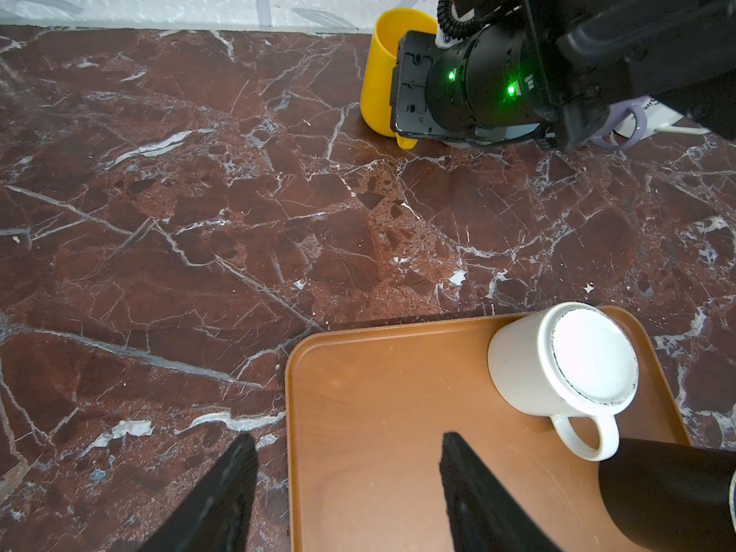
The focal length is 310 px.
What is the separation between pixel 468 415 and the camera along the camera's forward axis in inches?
11.84

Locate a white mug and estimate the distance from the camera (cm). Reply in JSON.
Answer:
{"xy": [531, 367], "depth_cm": 25.9}

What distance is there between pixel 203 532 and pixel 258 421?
9.11 inches

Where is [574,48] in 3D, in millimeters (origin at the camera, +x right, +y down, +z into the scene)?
(86, -90, 135)

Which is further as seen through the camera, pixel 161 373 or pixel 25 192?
pixel 25 192

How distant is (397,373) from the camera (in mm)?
302

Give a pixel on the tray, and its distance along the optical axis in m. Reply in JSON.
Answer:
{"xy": [387, 429], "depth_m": 0.284}

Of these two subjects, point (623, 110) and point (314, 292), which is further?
point (623, 110)

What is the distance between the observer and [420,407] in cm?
29.5

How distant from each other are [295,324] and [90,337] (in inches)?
7.28

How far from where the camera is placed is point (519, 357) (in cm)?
27.4

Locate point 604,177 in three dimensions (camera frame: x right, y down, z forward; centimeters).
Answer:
(31.7, -12.4, 43.8)

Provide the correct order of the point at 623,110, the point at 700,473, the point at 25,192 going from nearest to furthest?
1. the point at 700,473
2. the point at 25,192
3. the point at 623,110

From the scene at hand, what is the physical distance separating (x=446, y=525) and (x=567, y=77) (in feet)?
1.016

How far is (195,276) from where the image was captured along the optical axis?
11.92 inches

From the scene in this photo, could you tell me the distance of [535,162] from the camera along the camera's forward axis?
0.427 meters

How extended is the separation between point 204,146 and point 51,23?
29.5cm

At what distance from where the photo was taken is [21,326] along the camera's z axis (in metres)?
0.262

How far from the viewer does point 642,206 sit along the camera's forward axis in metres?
0.431
